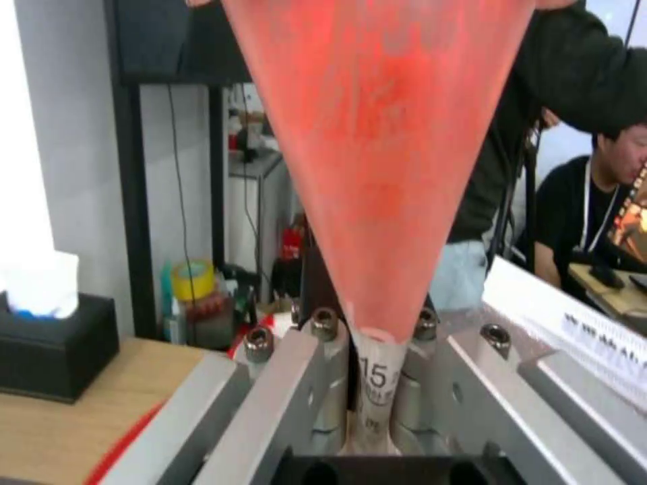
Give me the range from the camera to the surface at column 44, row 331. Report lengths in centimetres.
53.5 centimetres
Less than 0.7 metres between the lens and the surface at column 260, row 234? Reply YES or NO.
NO
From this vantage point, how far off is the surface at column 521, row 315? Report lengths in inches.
10.5 inches
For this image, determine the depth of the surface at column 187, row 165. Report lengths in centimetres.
111.3 centimetres
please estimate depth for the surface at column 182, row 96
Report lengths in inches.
40.8 inches
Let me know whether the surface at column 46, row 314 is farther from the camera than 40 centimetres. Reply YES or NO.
YES
